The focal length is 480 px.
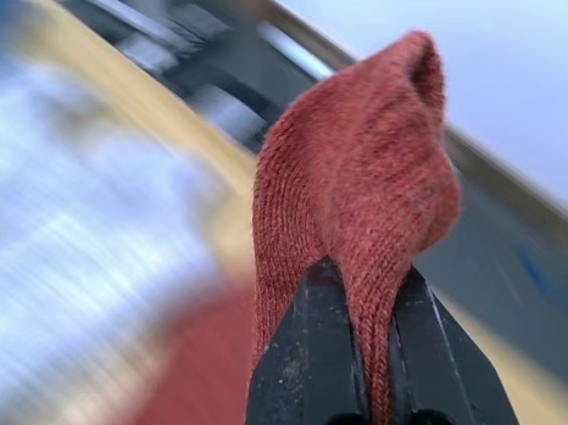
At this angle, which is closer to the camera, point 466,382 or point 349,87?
point 466,382

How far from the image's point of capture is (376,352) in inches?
2.63

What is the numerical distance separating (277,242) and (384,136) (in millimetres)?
36

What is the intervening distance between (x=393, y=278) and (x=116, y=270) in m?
0.158

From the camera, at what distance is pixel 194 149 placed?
10.04 inches

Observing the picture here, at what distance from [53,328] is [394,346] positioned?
0.522ft

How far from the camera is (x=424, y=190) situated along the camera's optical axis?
3.01 inches

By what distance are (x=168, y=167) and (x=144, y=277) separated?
0.216ft

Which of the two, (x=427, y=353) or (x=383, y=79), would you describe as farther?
(x=383, y=79)

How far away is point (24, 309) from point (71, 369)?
0.031 m

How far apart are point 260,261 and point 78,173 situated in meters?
0.165

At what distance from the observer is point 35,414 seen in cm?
16.8

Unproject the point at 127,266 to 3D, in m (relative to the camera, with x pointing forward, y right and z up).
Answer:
(0.205, -0.066, -0.023)

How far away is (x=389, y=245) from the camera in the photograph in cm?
7.3

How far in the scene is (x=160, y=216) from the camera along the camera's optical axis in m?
0.224

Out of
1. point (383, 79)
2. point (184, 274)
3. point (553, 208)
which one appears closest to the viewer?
point (383, 79)

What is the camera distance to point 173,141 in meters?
0.258

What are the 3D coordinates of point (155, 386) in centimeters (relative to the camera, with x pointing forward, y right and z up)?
(17.7, -4.7, -6.4)

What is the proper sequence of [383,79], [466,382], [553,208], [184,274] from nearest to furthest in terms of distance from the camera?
[466,382]
[383,79]
[184,274]
[553,208]

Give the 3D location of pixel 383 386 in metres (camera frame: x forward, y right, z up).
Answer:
(0.065, 0.014, -0.024)

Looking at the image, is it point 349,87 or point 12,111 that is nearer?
point 349,87

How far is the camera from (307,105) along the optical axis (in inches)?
4.11

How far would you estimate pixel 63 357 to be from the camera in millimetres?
180
